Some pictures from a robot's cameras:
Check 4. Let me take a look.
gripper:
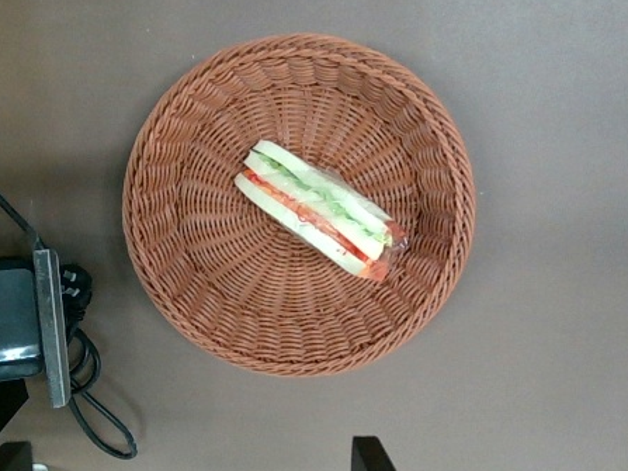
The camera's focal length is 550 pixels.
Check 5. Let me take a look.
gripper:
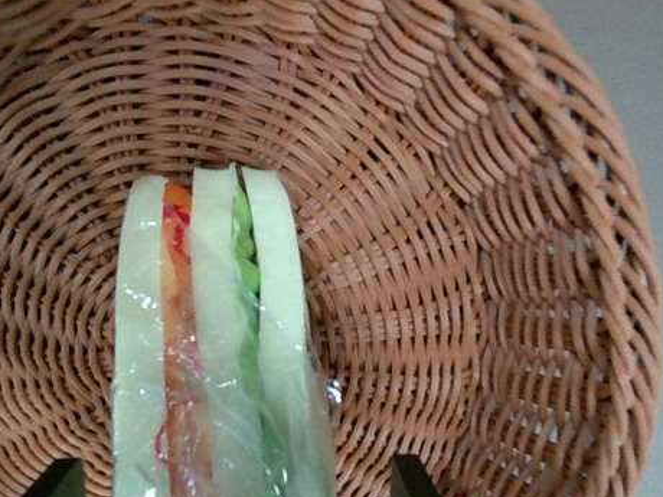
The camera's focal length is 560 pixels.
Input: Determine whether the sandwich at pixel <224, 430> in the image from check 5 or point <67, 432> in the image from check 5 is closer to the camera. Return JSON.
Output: {"result": "sandwich at pixel <224, 430> in the image from check 5"}
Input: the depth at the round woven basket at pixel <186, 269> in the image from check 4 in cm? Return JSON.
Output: {"result_cm": 50.4}
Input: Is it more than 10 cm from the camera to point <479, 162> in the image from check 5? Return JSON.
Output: {"result": true}
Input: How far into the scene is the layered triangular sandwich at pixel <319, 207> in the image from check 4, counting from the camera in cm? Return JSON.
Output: {"result_cm": 41.7}
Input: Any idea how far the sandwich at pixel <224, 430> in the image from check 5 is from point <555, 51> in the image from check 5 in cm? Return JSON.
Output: {"result_cm": 12.5}
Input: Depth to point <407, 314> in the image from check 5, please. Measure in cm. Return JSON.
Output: {"result_cm": 19.7}
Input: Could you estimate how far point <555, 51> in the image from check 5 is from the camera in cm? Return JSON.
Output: {"result_cm": 14.7}
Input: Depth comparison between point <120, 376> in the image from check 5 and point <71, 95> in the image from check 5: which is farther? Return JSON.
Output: {"result": "point <71, 95> in the image from check 5"}
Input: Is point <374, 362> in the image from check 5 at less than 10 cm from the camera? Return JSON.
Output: {"result": false}
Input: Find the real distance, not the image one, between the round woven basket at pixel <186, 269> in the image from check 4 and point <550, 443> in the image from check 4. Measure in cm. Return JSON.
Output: {"result_cm": 42.3}
